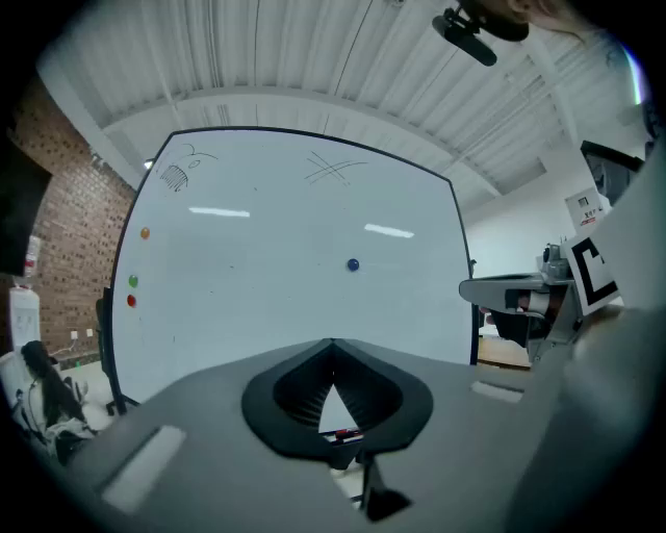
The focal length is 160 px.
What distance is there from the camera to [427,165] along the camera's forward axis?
184.4cm

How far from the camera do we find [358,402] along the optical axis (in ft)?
0.247

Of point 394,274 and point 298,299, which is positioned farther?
point 394,274

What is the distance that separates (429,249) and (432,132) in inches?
83.14

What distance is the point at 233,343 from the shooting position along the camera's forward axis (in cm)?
27.8

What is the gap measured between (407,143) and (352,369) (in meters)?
2.342

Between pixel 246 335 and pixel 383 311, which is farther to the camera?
pixel 383 311

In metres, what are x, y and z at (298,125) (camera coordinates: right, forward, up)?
(-0.417, 1.484, 1.670)

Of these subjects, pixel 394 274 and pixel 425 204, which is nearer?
pixel 394 274

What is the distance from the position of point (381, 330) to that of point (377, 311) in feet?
0.161

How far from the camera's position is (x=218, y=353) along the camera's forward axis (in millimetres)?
264

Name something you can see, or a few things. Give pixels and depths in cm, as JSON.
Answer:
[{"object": "magnet", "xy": [354, 265], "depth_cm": 37.7}]

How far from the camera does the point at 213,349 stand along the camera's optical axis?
263mm

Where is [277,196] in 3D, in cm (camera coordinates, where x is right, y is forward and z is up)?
(-14.3, 37.1, 17.7)

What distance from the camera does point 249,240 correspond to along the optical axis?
33.2 centimetres

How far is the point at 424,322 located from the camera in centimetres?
40.2

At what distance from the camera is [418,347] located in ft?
1.253

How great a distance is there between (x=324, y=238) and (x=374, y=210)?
0.180 meters
